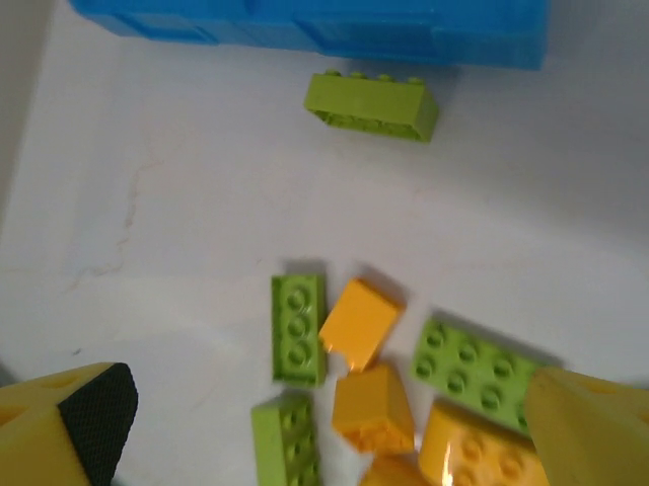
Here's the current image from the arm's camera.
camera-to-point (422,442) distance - 20 cm
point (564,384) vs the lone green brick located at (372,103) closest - point (564,384)
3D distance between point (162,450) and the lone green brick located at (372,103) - 28 cm
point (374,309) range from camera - 21 cm
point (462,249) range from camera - 20 cm
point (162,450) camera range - 29 cm
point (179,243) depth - 30 cm
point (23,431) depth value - 6 cm
